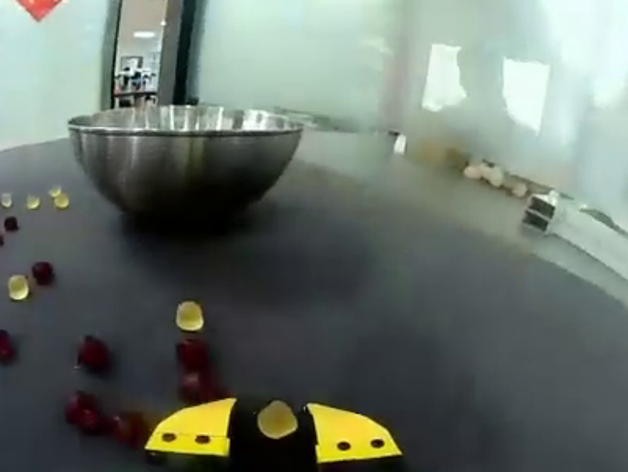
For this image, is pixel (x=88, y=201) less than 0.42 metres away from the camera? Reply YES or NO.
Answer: YES
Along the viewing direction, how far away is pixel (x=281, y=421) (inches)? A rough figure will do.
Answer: 4
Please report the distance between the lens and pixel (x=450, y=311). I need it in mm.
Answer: 209
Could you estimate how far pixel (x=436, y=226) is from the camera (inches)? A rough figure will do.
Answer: 15
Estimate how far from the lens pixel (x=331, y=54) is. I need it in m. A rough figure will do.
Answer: 0.55
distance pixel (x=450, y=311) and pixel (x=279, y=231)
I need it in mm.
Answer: 153
